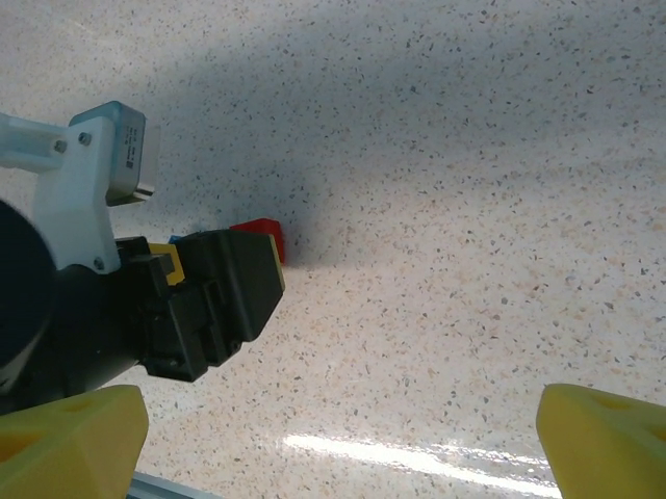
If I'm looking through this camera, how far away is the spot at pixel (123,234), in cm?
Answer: 38.4 cm
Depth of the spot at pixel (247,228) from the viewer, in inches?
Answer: 11.1 in
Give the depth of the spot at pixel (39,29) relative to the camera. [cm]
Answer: 47.7 cm
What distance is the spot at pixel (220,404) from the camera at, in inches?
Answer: 12.5 in
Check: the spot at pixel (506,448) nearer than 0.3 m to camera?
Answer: yes
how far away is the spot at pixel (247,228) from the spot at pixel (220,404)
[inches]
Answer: 5.7 in
